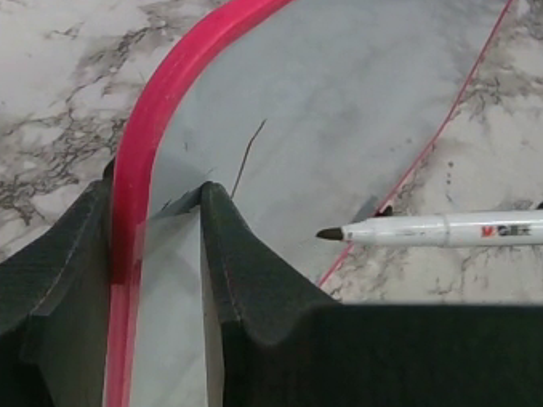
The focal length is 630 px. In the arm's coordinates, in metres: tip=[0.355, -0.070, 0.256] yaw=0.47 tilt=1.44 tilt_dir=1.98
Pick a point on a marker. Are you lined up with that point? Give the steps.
Marker: at (535, 226)
Spot straight below the gripper: (157, 197)
Gap right in the image ≈ 0.106 m
Gap up in the image ≈ 0.002 m
Image right, in the arm's axes = (cos(yaw), sin(yaw)) = (cos(0.47), sin(0.47)) = (0.892, 0.453)
Image up, in the arm's axes = (-sin(yaw), cos(yaw)) = (-0.453, 0.892)
Move = gap right · image right + gap up · image up = 0.106 · (0.892, 0.453) + 0.002 · (-0.453, 0.892) = (0.094, 0.050) m
Target = tip + move = (0.355, -0.070) + (0.094, 0.050) = (0.449, -0.020) m
Length of the move = √(0.094² + 0.050²) = 0.106 m
Lined up (within 0.02 m)? 0.106 ≥ 0.02, so no
